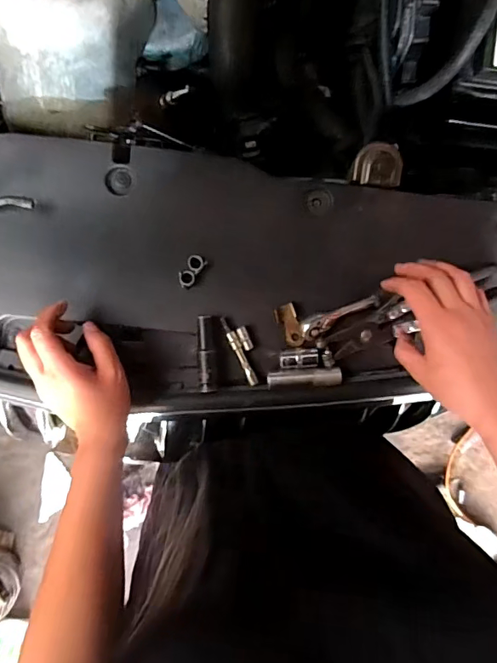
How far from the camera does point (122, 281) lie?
19.87 inches

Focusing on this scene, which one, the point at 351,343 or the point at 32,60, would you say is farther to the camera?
the point at 32,60

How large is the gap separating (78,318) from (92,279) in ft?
0.146

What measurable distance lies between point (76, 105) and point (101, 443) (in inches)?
16.72

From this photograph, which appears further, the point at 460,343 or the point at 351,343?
the point at 351,343

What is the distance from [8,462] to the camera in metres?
1.443

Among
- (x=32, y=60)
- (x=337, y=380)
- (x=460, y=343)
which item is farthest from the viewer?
(x=32, y=60)

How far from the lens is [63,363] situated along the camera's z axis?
434 mm

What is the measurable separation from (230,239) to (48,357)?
0.218m

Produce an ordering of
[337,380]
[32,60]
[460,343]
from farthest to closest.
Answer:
[32,60], [337,380], [460,343]

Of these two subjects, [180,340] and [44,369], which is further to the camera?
[180,340]

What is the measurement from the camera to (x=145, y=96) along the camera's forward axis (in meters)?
0.646

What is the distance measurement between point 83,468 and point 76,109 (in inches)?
17.37

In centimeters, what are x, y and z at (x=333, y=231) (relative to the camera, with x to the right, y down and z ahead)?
(9.3, -10.9, 51.9)

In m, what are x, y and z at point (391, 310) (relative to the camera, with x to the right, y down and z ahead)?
(0.153, -0.023, 0.503)

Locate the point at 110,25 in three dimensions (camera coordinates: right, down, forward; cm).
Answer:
(-16.4, -36.3, 56.4)

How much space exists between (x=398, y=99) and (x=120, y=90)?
0.350 m

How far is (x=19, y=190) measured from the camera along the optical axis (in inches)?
19.84

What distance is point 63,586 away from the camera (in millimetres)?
396

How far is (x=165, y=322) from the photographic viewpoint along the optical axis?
0.505 m

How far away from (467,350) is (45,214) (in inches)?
17.28

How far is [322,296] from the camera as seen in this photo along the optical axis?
0.527m

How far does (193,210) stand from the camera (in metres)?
0.508
